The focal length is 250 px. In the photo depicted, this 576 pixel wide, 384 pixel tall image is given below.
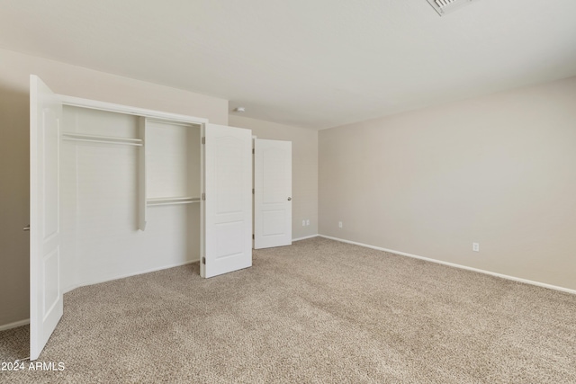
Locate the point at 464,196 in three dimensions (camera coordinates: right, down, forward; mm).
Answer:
(2590, 66, 3734)

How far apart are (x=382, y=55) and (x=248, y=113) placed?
8.61 ft

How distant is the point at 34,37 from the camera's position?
216 centimetres

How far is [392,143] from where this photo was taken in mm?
4590

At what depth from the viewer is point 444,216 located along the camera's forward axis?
3961 mm

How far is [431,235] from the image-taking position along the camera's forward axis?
411 cm

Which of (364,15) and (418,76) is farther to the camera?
(418,76)

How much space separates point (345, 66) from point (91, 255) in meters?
3.58

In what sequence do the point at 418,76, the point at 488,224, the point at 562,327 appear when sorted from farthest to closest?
the point at 488,224
the point at 418,76
the point at 562,327

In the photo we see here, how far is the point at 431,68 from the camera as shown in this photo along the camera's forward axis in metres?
2.71

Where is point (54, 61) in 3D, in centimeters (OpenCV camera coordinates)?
(-238, -133, 260)

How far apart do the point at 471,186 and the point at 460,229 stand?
2.15 ft

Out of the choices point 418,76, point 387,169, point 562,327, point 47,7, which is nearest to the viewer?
point 47,7

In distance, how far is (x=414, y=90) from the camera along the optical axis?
11.0ft

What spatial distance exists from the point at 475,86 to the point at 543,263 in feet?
7.66

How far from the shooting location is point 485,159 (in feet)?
11.6

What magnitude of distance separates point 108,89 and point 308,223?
4.30 meters

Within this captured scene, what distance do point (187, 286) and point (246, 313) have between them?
101 cm

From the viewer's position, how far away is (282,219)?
16.5ft

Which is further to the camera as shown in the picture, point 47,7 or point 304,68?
point 304,68

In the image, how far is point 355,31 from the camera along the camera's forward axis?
2023 millimetres

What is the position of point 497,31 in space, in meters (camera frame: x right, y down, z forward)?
(1.66, -1.27, 2.02)

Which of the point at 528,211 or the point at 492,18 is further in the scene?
the point at 528,211
